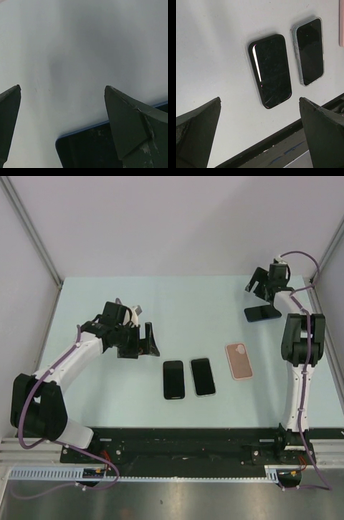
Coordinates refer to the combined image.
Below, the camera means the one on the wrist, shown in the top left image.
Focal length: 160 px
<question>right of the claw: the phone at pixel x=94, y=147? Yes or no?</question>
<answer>Yes.</answer>
